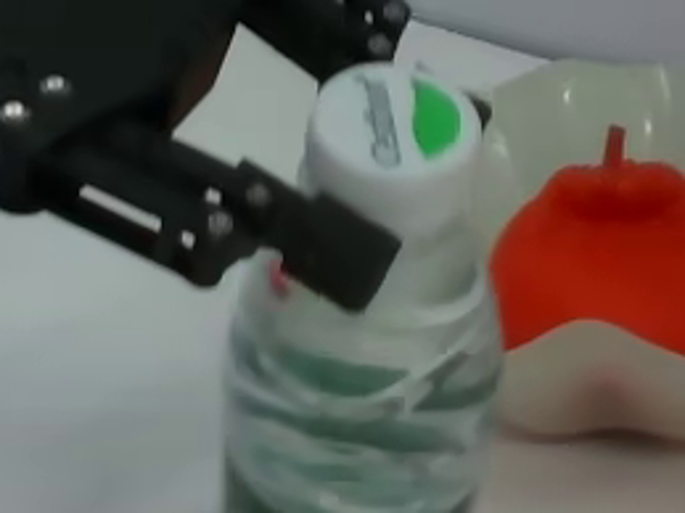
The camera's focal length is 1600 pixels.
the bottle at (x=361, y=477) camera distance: 35.0 centimeters.
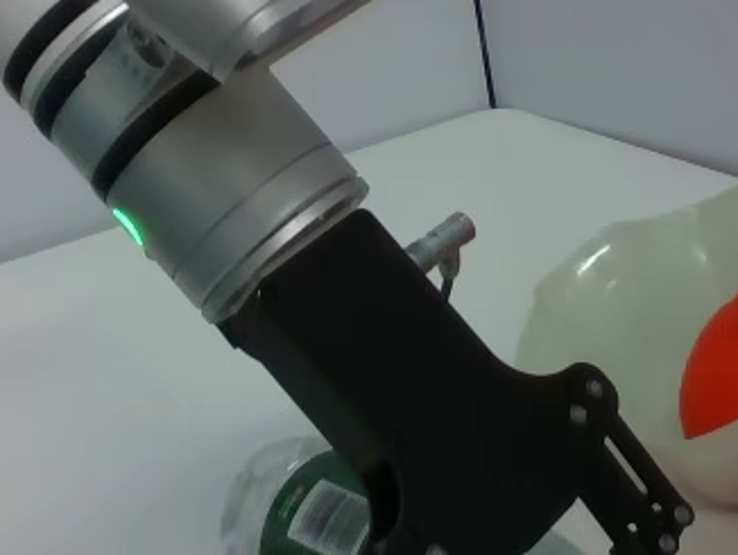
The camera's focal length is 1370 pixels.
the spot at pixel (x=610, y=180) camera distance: 82.1 centimeters.
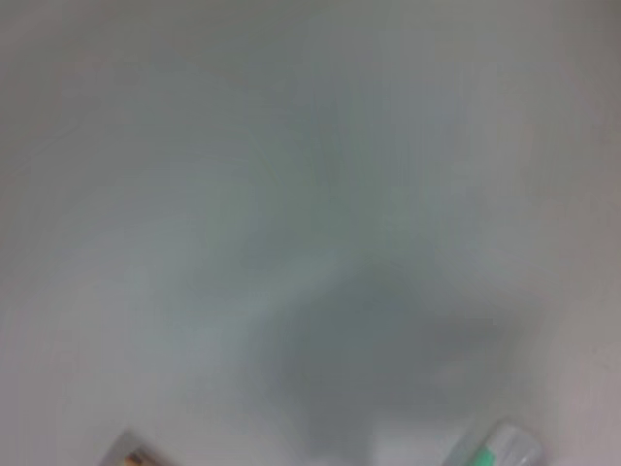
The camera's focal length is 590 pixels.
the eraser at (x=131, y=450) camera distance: 20.3 centimeters.
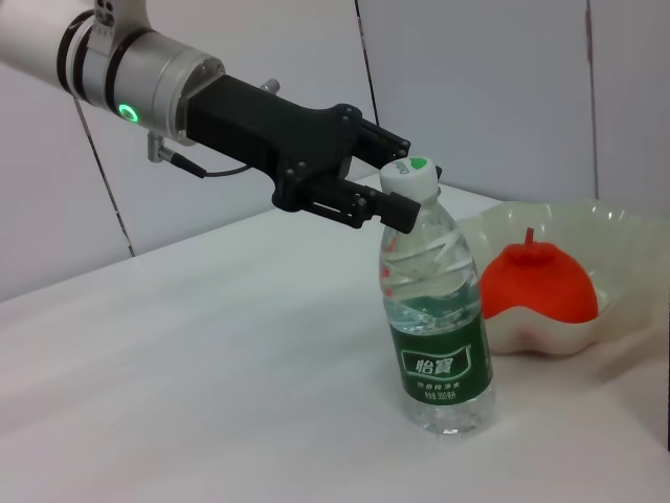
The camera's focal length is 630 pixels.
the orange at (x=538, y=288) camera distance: 46.2 centimeters.
